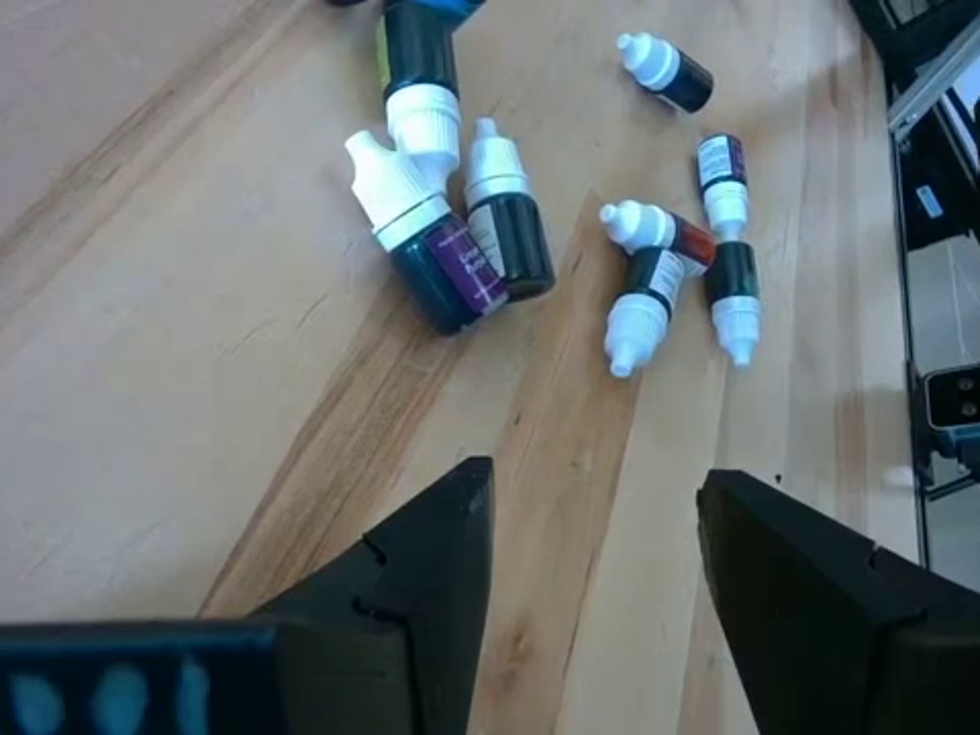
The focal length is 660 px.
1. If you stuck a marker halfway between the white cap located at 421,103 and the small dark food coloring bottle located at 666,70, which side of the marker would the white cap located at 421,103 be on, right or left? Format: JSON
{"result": "left"}
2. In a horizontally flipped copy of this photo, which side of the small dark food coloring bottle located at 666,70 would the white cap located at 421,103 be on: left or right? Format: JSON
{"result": "right"}
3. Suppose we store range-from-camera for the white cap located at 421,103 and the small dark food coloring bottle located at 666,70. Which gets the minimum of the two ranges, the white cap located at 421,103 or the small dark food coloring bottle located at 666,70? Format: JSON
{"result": "the white cap"}
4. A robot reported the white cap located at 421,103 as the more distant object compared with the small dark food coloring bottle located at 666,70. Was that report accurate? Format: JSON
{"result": "no"}
